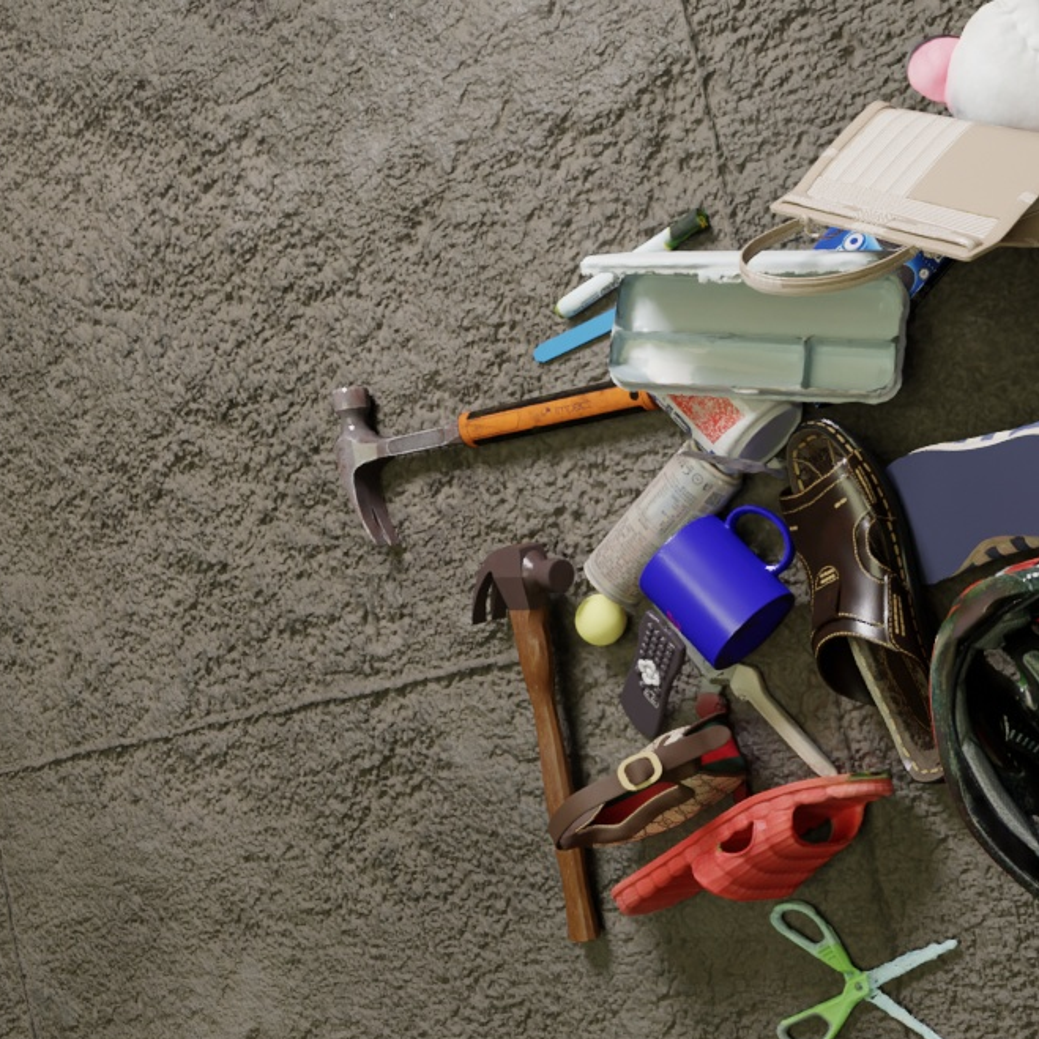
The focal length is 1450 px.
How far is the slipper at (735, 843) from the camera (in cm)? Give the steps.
Edge pixels: (638, 914), (851, 774)
Physical size across the line of sight ≈ 18.5 cm
Size in pixels = √((851 − 638)² + (914 − 774)²) = 255 px
Distance = focal length × physical size / size in pixels = 1450 × 18.5 / 255 = 105.2 cm
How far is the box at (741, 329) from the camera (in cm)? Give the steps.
Edge pixels: (610, 336), (905, 336)
Physical size across the line of sight ≈ 19.3 cm
Size in pixels = 905 − 610 = 295 px
Distance = focal length × physical size / size in pixels = 1450 × 19.3 / 295 = 94.9 cm
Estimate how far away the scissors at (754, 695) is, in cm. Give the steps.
Edge pixels: (678, 632), (837, 778)
Physical size across the line of sight ≈ 16.3 cm
Size in pixels = √((837 − 678)² + (778 − 632)²) = 216 px
Distance = focal length × physical size / size in pixels = 1450 × 16.3 / 216 = 109.4 cm
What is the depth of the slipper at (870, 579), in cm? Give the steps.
Edge pixels: (835, 423), (914, 778)
Physical size across the line of sight ≈ 24.9 cm
Size in pixels = √((914 − 835)² + (778 − 423)²) = 364 px
Distance = focal length × physical size / size in pixels = 1450 × 24.9 / 364 = 99.2 cm
